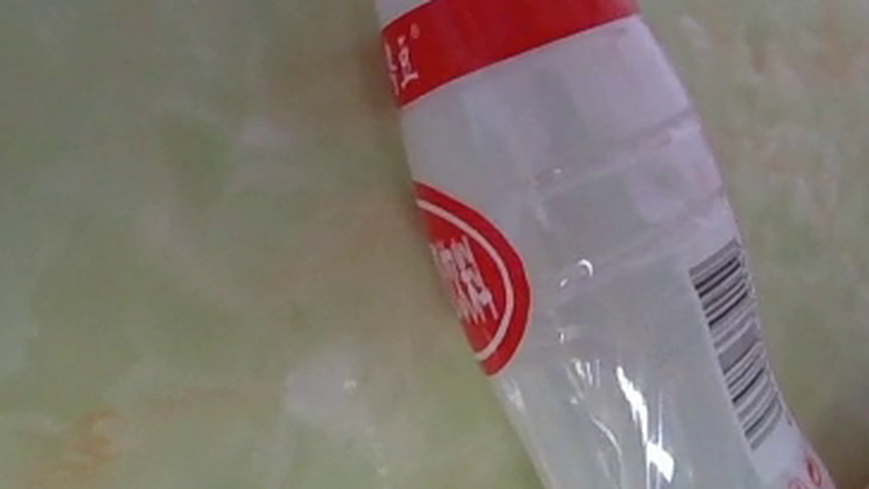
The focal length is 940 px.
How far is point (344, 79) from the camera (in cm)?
17.5
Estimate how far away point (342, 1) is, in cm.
17.6
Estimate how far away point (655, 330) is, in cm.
15.9
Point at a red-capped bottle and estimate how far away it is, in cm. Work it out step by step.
Pixel: (571, 308)
Edges: (427, 242), (704, 138)
Span in pixels = sqrt((704 - 427)^2 + (242 - 138)^2) = 296 px
Real span ≈ 5.2 cm
Distance from the camera = focal length * real span / span in pixels = 940 * 5.2 / 296 = 16.5 cm
